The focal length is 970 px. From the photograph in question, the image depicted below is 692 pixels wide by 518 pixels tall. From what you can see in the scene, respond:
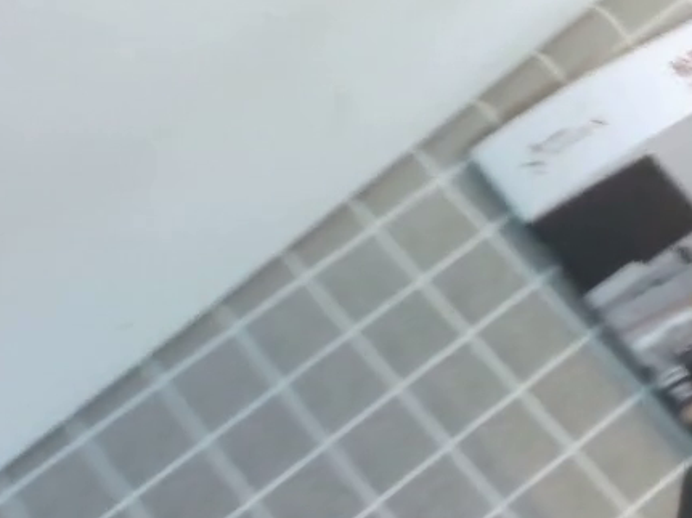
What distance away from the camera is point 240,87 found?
1.404 feet

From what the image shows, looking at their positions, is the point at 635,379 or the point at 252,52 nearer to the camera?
the point at 252,52

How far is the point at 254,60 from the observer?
1.375ft

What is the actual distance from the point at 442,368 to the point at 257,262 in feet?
0.403

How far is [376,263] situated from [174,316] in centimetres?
11.9

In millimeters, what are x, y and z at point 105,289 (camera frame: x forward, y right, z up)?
(484, -119, -15)

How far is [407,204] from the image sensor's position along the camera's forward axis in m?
0.577

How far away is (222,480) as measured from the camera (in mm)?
519

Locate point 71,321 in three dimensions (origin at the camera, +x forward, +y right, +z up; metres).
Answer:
(0.486, -0.136, -0.031)

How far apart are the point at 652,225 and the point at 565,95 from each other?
0.334ft

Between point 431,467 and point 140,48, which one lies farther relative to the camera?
point 431,467

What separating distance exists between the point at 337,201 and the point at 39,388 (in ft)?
0.641

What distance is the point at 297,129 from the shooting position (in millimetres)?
491

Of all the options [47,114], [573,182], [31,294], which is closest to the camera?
[47,114]

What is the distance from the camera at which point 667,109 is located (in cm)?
58.6

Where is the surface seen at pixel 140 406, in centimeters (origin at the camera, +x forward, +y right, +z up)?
(54.0, -11.4, -8.2)

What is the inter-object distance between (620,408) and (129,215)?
10.80 inches

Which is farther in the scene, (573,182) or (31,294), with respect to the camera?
(573,182)

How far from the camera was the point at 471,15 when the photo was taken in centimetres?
52.3

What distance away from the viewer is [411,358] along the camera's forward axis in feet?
1.760

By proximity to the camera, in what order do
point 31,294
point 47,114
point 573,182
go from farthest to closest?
point 573,182
point 31,294
point 47,114

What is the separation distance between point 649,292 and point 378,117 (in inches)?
7.07

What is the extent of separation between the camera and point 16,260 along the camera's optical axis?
41.6cm
